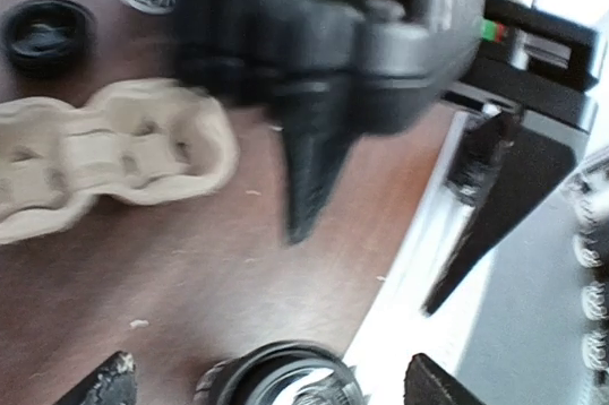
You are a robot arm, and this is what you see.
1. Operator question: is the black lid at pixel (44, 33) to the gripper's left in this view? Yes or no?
Yes
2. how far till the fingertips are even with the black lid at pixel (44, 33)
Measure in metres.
0.265
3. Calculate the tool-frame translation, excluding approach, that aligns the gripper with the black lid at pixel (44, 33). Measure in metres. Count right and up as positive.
-0.214, 0.089
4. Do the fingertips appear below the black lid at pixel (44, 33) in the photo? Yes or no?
Yes
